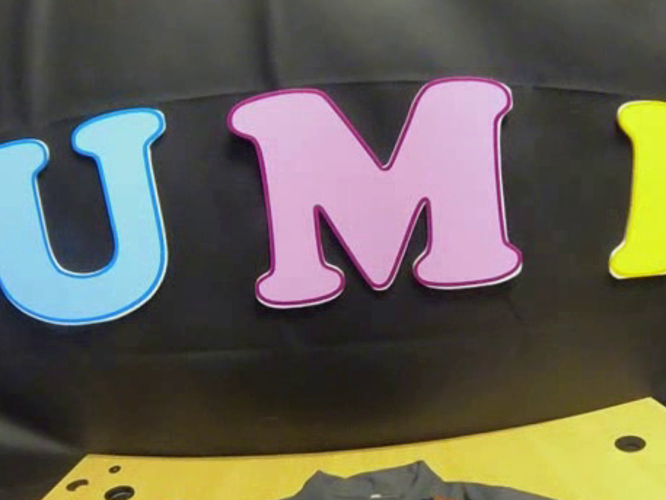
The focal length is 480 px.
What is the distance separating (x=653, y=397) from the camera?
690 mm

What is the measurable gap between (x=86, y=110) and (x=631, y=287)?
33.67 inches

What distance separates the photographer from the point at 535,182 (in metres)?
0.585

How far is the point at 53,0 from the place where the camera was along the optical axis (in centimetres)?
52.1

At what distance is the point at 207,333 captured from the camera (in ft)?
2.070

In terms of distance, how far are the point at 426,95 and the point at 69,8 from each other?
537 mm

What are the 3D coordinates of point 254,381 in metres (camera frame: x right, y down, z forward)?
(-0.116, 0.219, 0.657)

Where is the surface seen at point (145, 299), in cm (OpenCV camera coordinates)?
(-26.2, 7.5, 60.9)

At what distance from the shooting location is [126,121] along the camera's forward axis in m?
0.564

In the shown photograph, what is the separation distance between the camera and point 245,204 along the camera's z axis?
599mm

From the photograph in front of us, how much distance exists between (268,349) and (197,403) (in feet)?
0.558

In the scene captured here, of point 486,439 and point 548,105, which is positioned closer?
point 548,105

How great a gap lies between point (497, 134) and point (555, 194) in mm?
124

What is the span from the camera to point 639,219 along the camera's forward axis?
59.0 cm

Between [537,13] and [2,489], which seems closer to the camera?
[537,13]

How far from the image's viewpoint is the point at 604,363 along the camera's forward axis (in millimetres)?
660

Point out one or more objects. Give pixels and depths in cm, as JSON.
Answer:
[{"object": "wooden table", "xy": [535, 471], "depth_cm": 57.5}]
